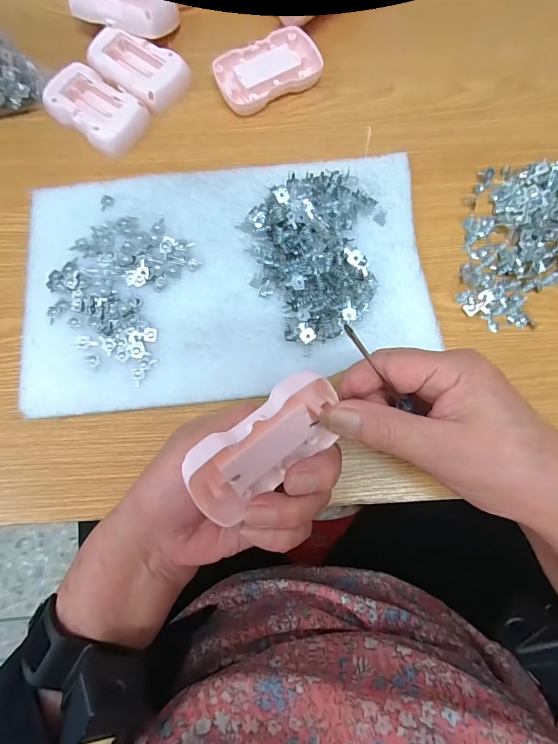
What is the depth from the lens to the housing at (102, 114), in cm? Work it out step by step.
Opposite edges: (52, 77), (138, 139)
Actual size across the view: about 9.0 cm
Size in the image = sqrt((138 - 52)^2 + (139 - 77)^2) = 106 px
Focal length: about 380 px
Distance from the camera = focal length * actual size / size in the image = 380 * 9.0 / 106 = 32.3 cm
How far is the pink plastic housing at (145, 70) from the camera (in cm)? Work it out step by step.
Opposite edges: (96, 35), (182, 94)
Actual size across the view: about 9.1 cm
Size in the image = sqrt((182 - 96)^2 + (94 - 35)^2) = 104 px
Distance from the camera = focal length * actual size / size in the image = 380 * 9.1 / 104 = 33.2 cm
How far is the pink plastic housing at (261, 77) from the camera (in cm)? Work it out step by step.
Opposite edges: (220, 92), (317, 47)
Actual size across the view: about 9.4 cm
Size in the image = sqrt((317 - 220)^2 + (92 - 47)^2) = 107 px
Distance from the camera = focal length * actual size / size in the image = 380 * 9.4 / 107 = 33.4 cm
